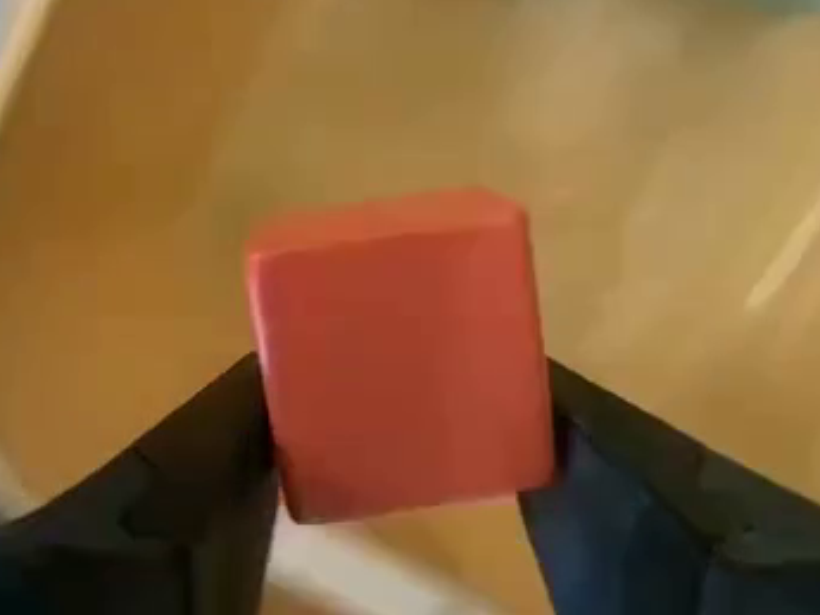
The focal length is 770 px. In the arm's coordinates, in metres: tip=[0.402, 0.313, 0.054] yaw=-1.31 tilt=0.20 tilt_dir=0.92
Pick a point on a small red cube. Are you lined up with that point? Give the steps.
Small red cube: pixel (402, 350)
Spot straight below the gripper: (402, 390)
Gap right in the picture ≈ 0.001 m
Gap up in the picture ≈ 0.015 m
Picture right, in the arm's axes = (cos(yaw), sin(yaw)) = (cos(-1.31), sin(-1.31)) = (0.258, -0.966)
Picture up, in the arm's axes = (-sin(yaw), cos(yaw)) = (0.966, 0.258)
Move = gap right × picture right + gap up × picture up = 0.001 × (0.258, -0.966) + 0.015 × (0.966, 0.258) = (0.015, 0.003) m
New position = tip + move = (0.402, 0.313) + (0.015, 0.003) = (0.417, 0.316) m
Length of the move = √(0.015² + 0.003²) = 0.015 m
Lined up (within 0.02 m)? 0.015 < 0.02, so yes
